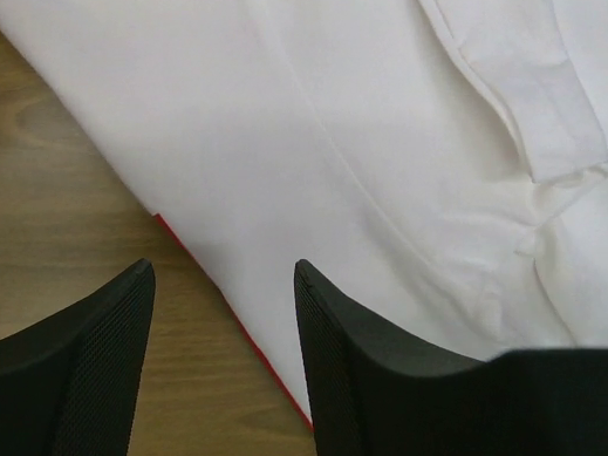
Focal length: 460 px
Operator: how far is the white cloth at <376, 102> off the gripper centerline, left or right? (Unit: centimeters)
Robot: It comes to 7.1 cm to the right.
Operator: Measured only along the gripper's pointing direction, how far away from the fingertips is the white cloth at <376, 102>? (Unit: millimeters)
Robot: Still 98 mm.
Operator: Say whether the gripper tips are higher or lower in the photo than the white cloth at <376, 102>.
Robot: In the photo, the gripper tips appear lower than the white cloth at <376, 102>.
